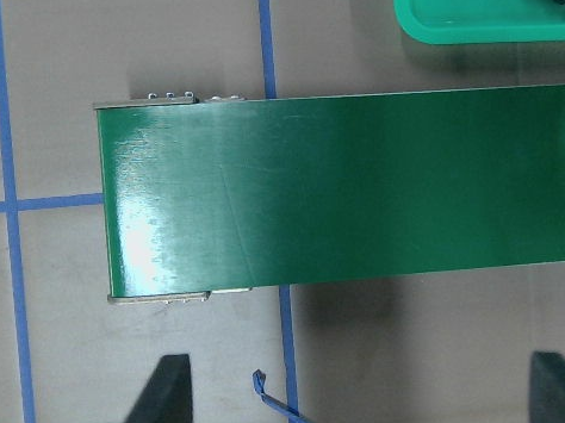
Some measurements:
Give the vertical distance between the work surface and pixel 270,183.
It's 75 mm up.
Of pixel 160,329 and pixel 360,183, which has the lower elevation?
Pixel 160,329 is lower.
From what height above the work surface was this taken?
It's 517 mm up.
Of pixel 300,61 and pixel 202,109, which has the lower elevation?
It's pixel 300,61.
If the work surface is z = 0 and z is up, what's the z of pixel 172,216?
It's 74 mm up.
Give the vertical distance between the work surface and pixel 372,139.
Its height is 75 mm.
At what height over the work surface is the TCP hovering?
I'd estimate 359 mm.
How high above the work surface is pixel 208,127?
It's 75 mm up.
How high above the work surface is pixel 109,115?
Its height is 73 mm.
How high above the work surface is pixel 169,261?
It's 74 mm up.
